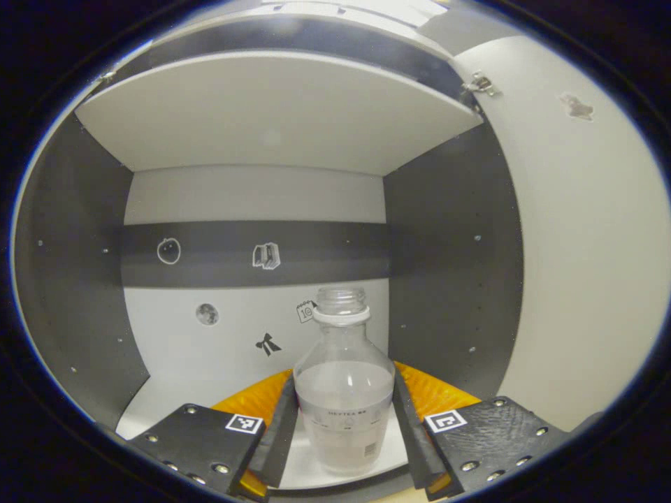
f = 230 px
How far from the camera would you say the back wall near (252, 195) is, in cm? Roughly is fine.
about 34 centimetres
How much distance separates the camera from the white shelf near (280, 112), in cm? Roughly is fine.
about 21 centimetres
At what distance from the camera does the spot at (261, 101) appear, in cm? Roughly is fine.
about 18 centimetres
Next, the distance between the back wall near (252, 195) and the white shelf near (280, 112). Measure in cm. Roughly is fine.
about 17 centimetres
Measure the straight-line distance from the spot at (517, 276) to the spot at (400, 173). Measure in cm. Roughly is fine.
about 29 centimetres
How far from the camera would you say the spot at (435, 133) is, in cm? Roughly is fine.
about 25 centimetres
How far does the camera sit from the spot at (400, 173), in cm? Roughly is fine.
about 38 centimetres
